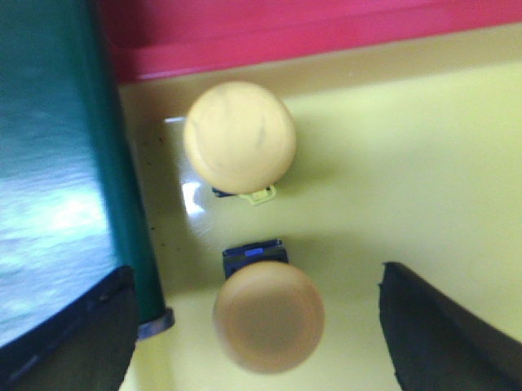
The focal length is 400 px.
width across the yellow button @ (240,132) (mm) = 37
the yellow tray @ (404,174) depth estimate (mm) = 218
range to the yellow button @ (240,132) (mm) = 135
